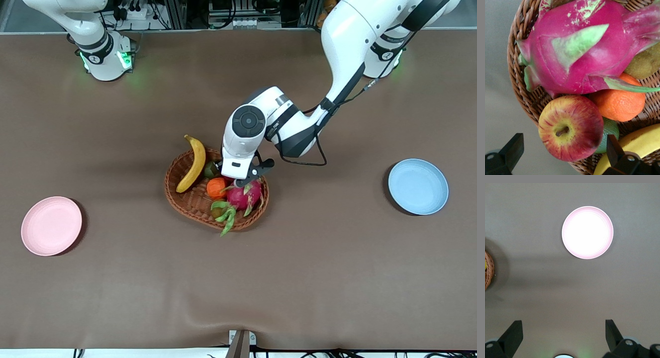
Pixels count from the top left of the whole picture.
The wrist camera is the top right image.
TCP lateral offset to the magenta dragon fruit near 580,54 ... Right: 0.6 in.
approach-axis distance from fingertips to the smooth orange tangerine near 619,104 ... 0.4 in.
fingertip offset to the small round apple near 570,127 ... Right: 0.3 in / up: 1.0 in / back: 0.8 in.
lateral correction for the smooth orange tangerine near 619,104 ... Right.
